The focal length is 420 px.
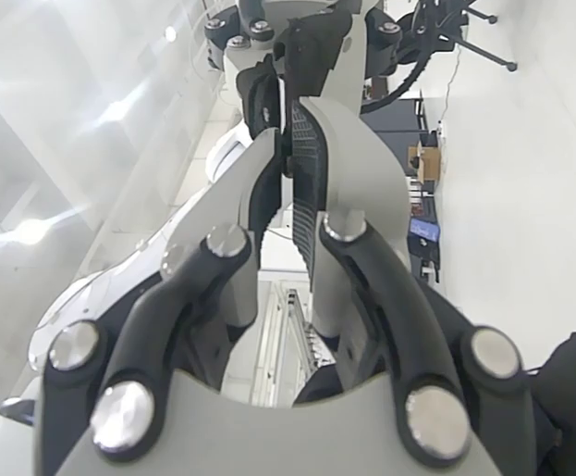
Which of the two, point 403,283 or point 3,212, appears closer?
point 403,283

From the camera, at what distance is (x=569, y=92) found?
1741 mm

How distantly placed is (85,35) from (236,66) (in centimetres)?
472.8

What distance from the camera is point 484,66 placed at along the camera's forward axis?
2728 millimetres

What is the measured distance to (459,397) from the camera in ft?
0.226

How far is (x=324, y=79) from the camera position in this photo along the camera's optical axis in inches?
5.22

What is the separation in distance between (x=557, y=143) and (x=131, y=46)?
4.371 meters

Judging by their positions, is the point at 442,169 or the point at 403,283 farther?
the point at 442,169

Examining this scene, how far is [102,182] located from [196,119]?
177.7cm

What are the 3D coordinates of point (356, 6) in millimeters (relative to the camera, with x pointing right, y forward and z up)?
(31, 167, 105)

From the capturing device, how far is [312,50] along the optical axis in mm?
125

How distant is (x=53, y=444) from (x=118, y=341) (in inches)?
0.57

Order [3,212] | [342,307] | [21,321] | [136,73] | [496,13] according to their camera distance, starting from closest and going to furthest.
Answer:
[342,307] < [496,13] < [3,212] < [21,321] < [136,73]

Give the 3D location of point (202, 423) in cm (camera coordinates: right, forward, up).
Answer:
(-1.2, 6.7, -2.4)

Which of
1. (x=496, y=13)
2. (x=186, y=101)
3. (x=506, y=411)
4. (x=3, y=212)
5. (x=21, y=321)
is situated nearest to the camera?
(x=506, y=411)

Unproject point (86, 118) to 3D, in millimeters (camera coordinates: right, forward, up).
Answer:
(-2124, 4121, 1273)

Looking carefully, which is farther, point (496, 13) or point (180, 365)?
point (496, 13)

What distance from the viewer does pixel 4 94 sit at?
3.331 m

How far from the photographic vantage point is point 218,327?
0.089m

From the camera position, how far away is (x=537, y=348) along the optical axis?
7.823ft

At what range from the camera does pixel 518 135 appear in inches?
92.06

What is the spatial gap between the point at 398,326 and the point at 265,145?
0.186 feet

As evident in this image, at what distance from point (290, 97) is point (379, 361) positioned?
85 mm
